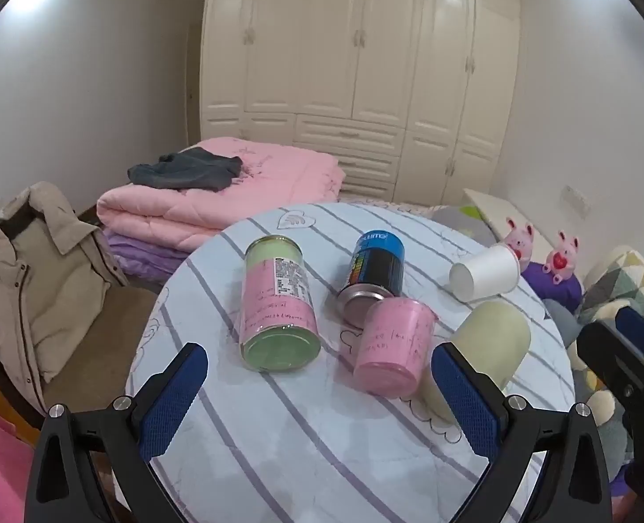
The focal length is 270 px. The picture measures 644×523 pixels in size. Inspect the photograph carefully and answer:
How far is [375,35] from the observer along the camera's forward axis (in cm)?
133.9

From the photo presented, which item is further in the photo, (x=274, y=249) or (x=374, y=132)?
(x=374, y=132)

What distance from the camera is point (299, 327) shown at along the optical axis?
0.19m

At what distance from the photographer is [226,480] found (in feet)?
0.44

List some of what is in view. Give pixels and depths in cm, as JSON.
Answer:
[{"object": "round table", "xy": [306, 475], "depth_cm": 14.7}, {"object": "blue can", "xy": [375, 271], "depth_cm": 25.8}, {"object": "pink-and-green jar", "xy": [280, 302], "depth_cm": 20.5}]

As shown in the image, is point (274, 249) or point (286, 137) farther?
point (286, 137)

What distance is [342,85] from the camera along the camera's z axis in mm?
1586

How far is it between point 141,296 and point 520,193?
2.04 m

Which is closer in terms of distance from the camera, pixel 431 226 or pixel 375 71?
pixel 431 226

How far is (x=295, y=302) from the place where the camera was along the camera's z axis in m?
0.21

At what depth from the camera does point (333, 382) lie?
8.55 inches

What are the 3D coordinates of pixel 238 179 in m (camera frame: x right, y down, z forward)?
(-0.325, -0.324, 1.005)

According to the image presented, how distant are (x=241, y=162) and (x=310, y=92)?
0.98 metres

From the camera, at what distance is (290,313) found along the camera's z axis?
199mm

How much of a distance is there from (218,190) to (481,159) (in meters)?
1.83

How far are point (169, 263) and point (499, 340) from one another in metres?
1.00

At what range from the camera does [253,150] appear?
50.38 inches

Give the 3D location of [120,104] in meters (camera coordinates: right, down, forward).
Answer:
(-1.949, -1.541, 1.766)
